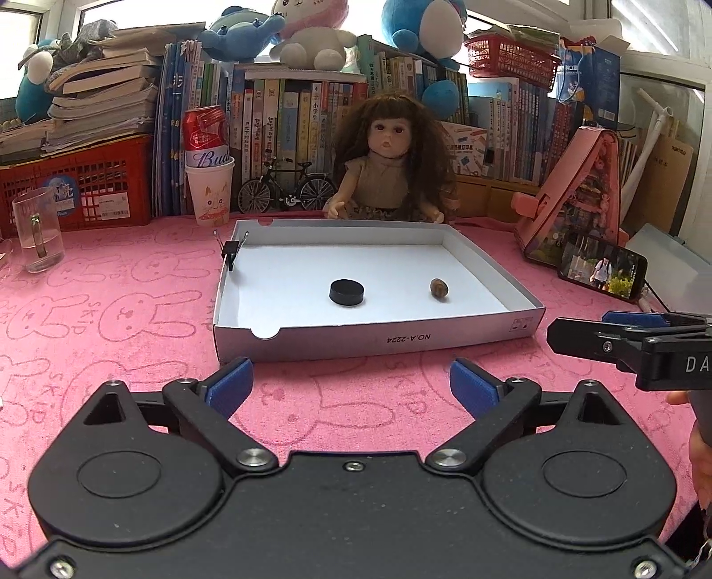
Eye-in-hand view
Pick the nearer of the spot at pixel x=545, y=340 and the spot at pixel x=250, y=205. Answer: spot at pixel x=545, y=340
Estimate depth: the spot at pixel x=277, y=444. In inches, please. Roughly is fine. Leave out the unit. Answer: 7
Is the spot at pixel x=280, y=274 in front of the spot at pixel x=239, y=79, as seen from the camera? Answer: yes
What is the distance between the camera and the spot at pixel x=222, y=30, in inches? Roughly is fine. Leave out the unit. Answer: 17
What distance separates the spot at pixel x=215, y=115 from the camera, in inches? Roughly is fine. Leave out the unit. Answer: 16
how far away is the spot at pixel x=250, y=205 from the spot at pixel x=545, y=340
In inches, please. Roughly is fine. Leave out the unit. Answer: 19
